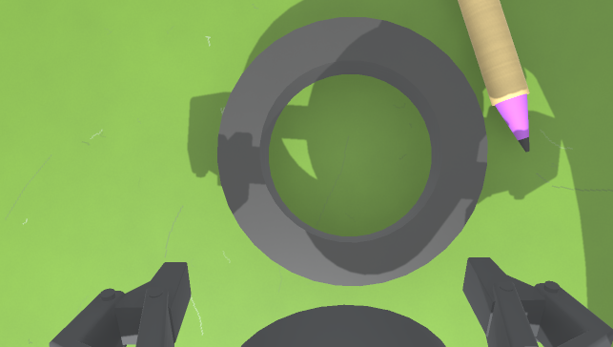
Q1. Could you check which is nearer to the camera, point (272, 84) or point (53, 160)? Answer in a sentence.
A1. Comparing how far point (272, 84) and point (53, 160) are from the camera, the nearer is point (272, 84).

Q2. Quick one: depth of the marker near (491, 41)? Answer in a sentence.
A2. Seen from the camera, the marker near (491, 41) lies at a depth of 0.201 metres.

Q3. From this vantage point, how far off is point (333, 145)? Answer in a sentence.
A3. Point (333, 145) sits 0.221 metres from the camera.

Q4. Point (272, 84) to the marker near (491, 41), how far? Answer in a sentence.
A4. Measured point to point, point (272, 84) and the marker near (491, 41) are 0.095 metres apart.

Q5. What is the distance between the camera and point (262, 172)? Answer in a sentence.
A5. Point (262, 172) appears at a camera distance of 0.200 metres.

